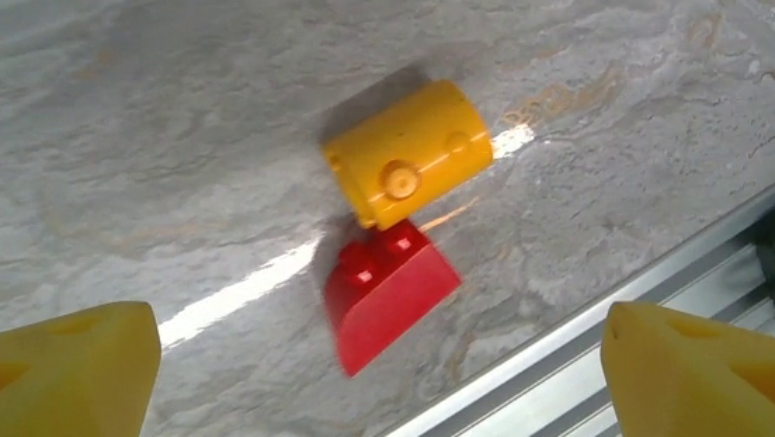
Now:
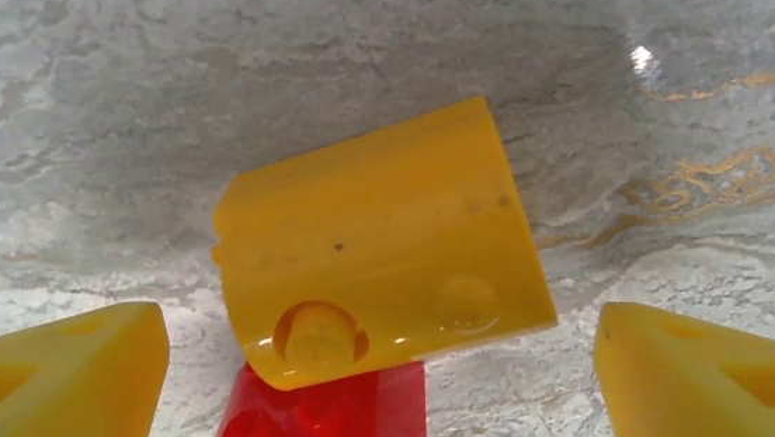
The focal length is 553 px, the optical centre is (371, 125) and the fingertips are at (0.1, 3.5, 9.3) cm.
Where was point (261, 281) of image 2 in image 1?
[368, 158]
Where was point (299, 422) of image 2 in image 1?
[389, 247]
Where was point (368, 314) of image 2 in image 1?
[419, 160]
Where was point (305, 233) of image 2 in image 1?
[382, 135]
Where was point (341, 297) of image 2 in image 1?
[406, 155]
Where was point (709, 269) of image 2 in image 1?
[552, 152]
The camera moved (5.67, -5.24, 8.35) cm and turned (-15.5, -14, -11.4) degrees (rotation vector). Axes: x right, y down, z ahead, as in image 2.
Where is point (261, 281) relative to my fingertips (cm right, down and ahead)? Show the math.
Match in image 1: (368, 158)
Lens distortion: small
Corrected for the turn = (368, 158) rotated by (15.5, 14, 11.4) degrees = (516, 18)
Parallax in y = 18 - 281 = -263 px
Pixels from centre = 18 - 125 = -107 px
Depth = (focal length × move down - pixels from centre × move ahead) / parallax = (553 × (-5.24) - (-107) × 8.35) / (-263) = (-2897.72 - (-893.45)) / (-263) = -2004.27 / (-263) = 7.6 cm
Right of the camera = (x - centre x) × depth / focal length = (261 - 371) × 7.6 / 553 = -1.5 cm
Down from the camera = (y - centre y) × depth / focal length = (281 - 125) × 7.6 / 553 = 2.1 cm
From the fingertips = (right, down, depth) - fingertips = (-1.5, 2.1, 7.6) - (0.1, 3.5, 9.3) = (-1.6, -1.4, -1.7) cm
Would the fingertips close on that exact spot? no
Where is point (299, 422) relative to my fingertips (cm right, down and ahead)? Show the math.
Match in image 1: (389, 247)
Lens distortion: small
Corrected for the turn = (389, 247) rotated by (15.5, 14, 11.4) degrees = (516, 112)
Parallax in y = 112 - 422 = -310 px
Pixels from centre = 112 - 125 = -13 px
Depth = (focal length × move down - pixels from centre × move ahead) / parallax = (553 × (-5.24) - (-13) × 8.35) / (-310) = (-2897.72 - (-108.55)) / (-310) = -2789.17 / (-310) = 9.0 cm
Right of the camera = (x - centre x) × depth / focal length = (299 - 371) × 9.0 / 553 = -1.2 cm
Down from the camera = (y - centre y) × depth / focal length = (422 - 125) × 9.0 / 553 = 4.8 cm
From the fingertips = (right, down, depth) - fingertips = (-1.2, 4.8, 9.0) - (0.1, 3.5, 9.3) = (-1.3, 1.3, -0.3) cm
Would the fingertips close on that exact spot? maybe
